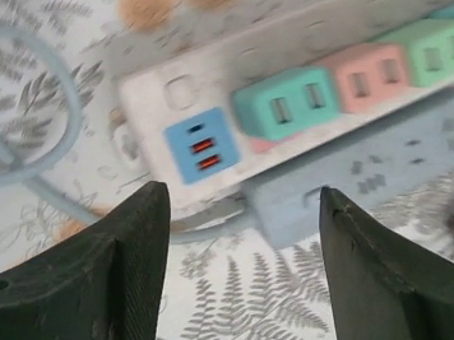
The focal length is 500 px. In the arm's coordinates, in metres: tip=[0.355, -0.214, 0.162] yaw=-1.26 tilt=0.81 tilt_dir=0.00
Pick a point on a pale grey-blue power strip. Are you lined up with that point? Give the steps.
Pale grey-blue power strip: at (392, 155)
Going straight down, the gripper lands at: (175, 143)
Offset right in the image ≈ 0.137 m
Offset up in the image ≈ -0.014 m
Image right, in the arm's axes = (cos(yaw), sin(yaw)) = (cos(-1.26), sin(-1.26)) = (0.306, -0.952)
Image up, in the arm's axes = (-sin(yaw), cos(yaw)) = (0.952, 0.306)
Move = offset right × image right + offset up × image up = 0.137 × (0.306, -0.952) + (-0.014) × (0.952, 0.306) = (0.029, -0.135) m
Goal = tip + move = (0.355, -0.214) + (0.029, -0.135) = (0.384, -0.349) m
Distance to move = √(0.029² + (-0.135)²) = 0.138 m
Lined up (within 0.02 m)? 0.138 ≥ 0.02, so no
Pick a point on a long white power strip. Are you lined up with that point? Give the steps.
Long white power strip: at (162, 96)
Going straight down, the gripper lands at: (175, 143)
Offset right in the image ≈ -0.006 m
Offset up in the image ≈ 0.026 m
Image right, in the arm's axes = (cos(yaw), sin(yaw)) = (cos(-1.26), sin(-1.26)) = (0.306, -0.952)
Image up, in the arm's axes = (-sin(yaw), cos(yaw)) = (0.952, 0.306)
Move = offset right × image right + offset up × image up = -0.006 × (0.306, -0.952) + 0.026 × (0.952, 0.306) = (0.023, 0.014) m
Goal = tip + move = (0.355, -0.214) + (0.023, 0.014) = (0.378, -0.200) m
Distance to move = √(0.023² + 0.014²) = 0.027 m
Lined up (within 0.02 m)? 0.027 ≥ 0.02, so no
